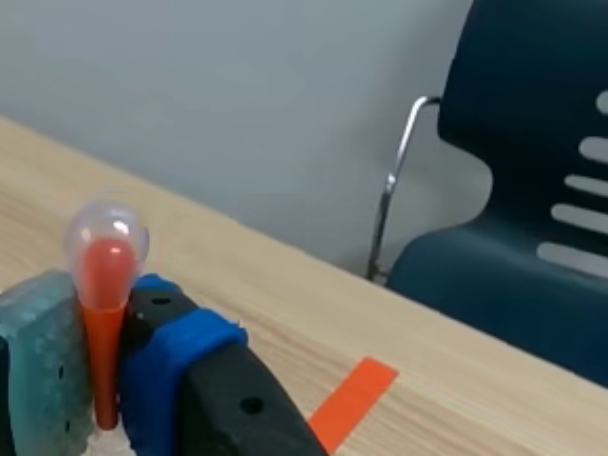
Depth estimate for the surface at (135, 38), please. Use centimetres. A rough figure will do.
100 centimetres, roughly.
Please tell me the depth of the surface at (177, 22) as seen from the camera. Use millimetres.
988 millimetres.
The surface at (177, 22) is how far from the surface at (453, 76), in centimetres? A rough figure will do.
Around 32 centimetres, point to point.
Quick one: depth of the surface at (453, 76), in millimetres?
The camera is 936 millimetres from the surface at (453, 76).
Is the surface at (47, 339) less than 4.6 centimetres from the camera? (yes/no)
No.
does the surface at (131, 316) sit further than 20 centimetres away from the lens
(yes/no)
No.
